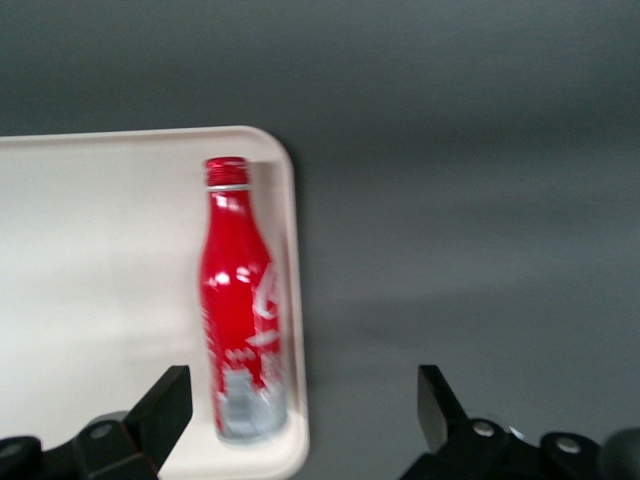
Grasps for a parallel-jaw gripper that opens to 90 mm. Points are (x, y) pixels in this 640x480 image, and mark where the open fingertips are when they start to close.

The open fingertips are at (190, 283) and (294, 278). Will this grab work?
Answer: Yes

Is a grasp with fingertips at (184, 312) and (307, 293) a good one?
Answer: Yes

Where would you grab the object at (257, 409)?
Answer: [[192, 300], [295, 294]]

